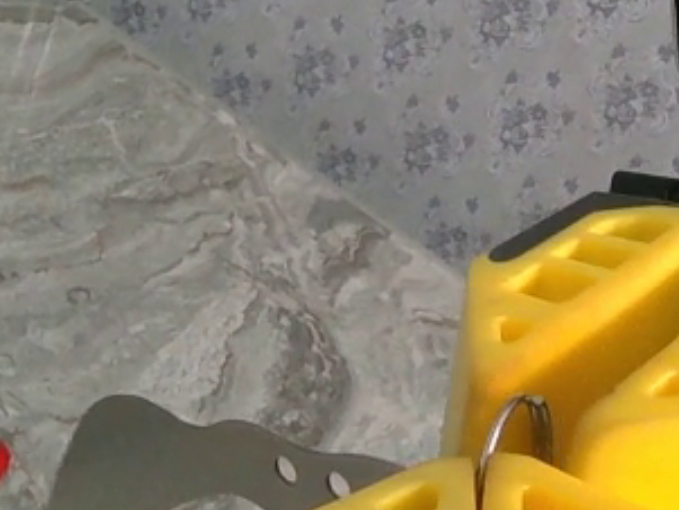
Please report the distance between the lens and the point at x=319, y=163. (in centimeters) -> It's about 78.2 cm away.
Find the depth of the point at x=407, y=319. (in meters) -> It's 0.607 m away.
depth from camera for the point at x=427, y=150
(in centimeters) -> It's roughly 73.0 cm from the lens.
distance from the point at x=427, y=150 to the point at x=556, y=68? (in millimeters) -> Somewhere around 131 mm.
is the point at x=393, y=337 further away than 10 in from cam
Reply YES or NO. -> YES
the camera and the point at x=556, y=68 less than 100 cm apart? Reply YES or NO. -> YES
